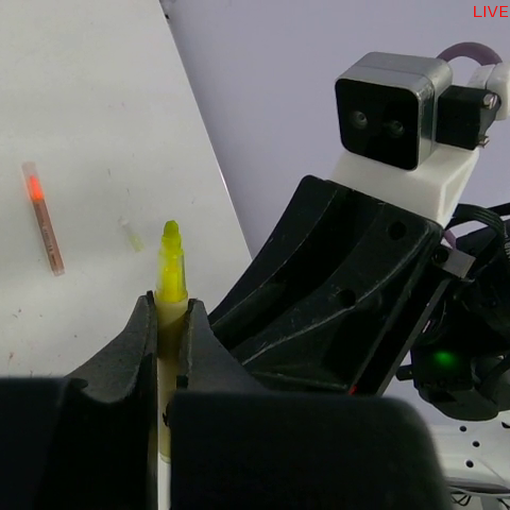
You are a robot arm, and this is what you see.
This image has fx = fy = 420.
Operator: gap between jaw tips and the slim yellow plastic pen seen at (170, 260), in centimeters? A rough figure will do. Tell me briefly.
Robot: Measured from the fingertips, the slim yellow plastic pen seen at (170, 260) is 3 centimeters away.
